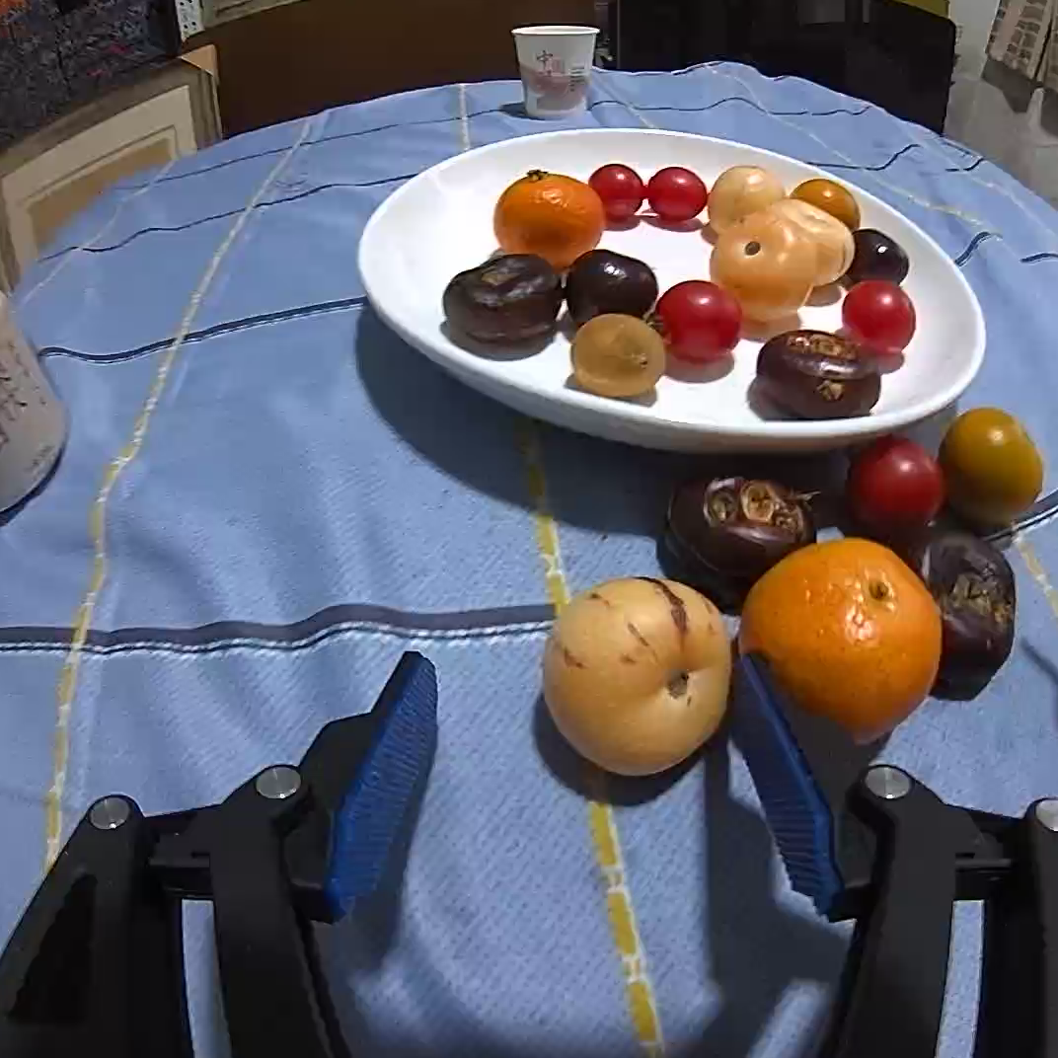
larger camera distance the white plate or the dark fruit located at (501, 302)	white plate
the dark fruit located at (501, 302) breadth (cm)	4.0
closest between the blue checked cloth and the paper cup	blue checked cloth
